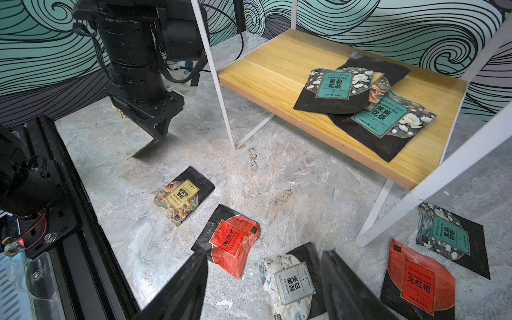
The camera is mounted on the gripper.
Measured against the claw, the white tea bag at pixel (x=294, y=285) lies right.
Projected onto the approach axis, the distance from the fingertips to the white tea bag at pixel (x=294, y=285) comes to 3.4in.
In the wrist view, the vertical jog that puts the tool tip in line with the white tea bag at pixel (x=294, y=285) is 6.7in down.
